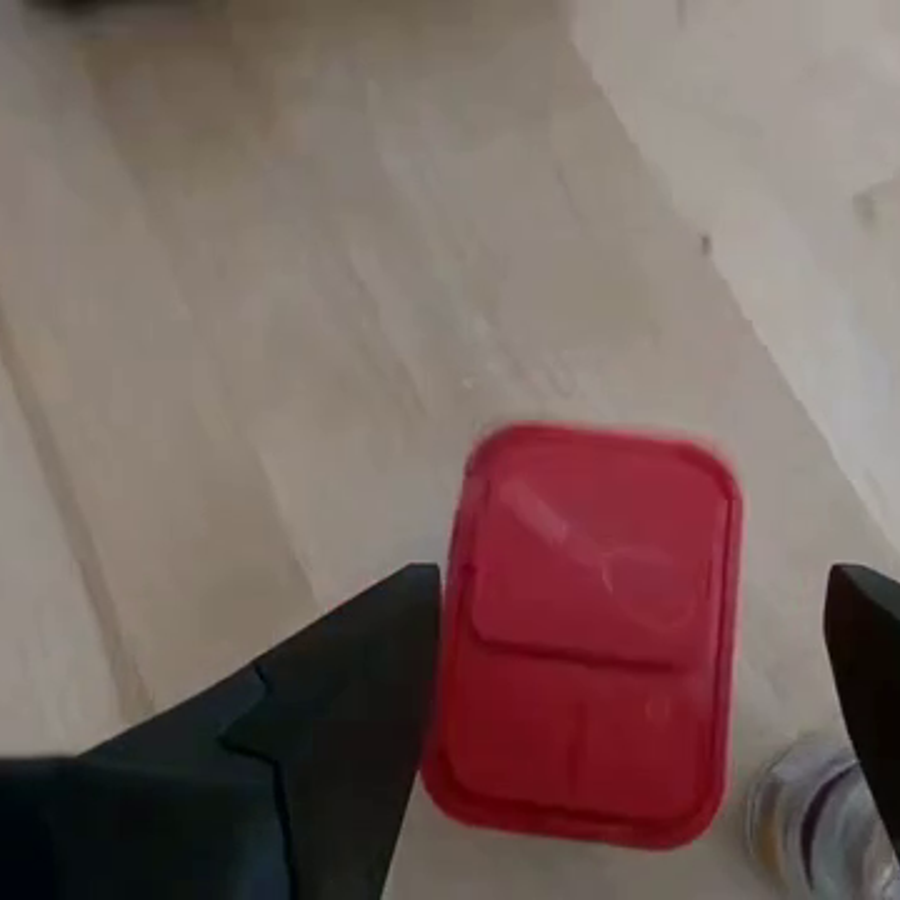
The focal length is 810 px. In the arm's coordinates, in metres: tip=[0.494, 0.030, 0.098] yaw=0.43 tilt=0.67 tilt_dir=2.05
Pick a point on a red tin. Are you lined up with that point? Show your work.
Red tin: pixel (586, 626)
Going straight down, the gripper lands at: (628, 608)
Gap right in the image ≈ -0.007 m
Gap up in the image ≈ -0.002 m
Image right, in the arm's axes = (cos(yaw), sin(yaw)) = (cos(0.43), sin(0.43)) = (0.909, 0.417)
Image up, in the arm's axes = (-sin(yaw), cos(yaw)) = (-0.417, 0.909)
Move = gap right * image right + gap up * image up = -0.007 * (0.909, 0.417) + (-0.002) * (-0.417, 0.909) = (-0.006, -0.005) m
Target = tip + move = (0.494, 0.030) + (-0.006, -0.005) = (0.488, 0.025) m
Distance to move = sqrt((-0.006)^2 + (-0.005)^2) = 0.008 m
Lined up (within 0.02 m)? 0.008 < 0.02, so yes
